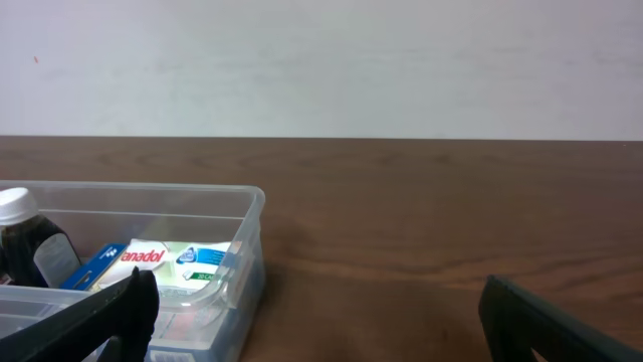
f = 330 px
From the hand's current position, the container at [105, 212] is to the left.
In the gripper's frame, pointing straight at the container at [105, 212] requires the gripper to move down.
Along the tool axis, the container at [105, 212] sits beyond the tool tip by 220 millimetres.
